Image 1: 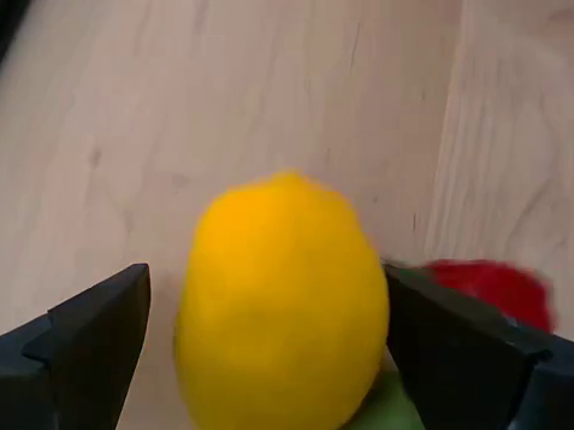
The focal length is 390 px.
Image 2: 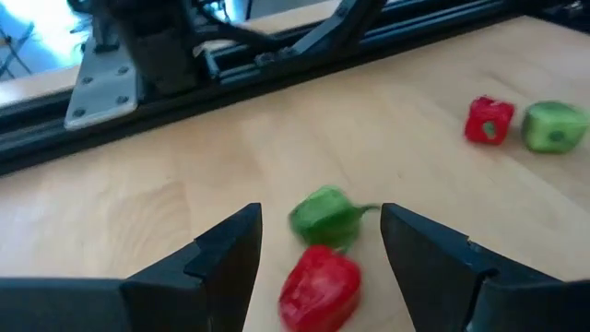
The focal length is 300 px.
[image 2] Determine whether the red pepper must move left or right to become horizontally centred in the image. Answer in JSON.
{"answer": "left"}
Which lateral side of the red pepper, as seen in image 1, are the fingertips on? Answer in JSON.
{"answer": "left"}
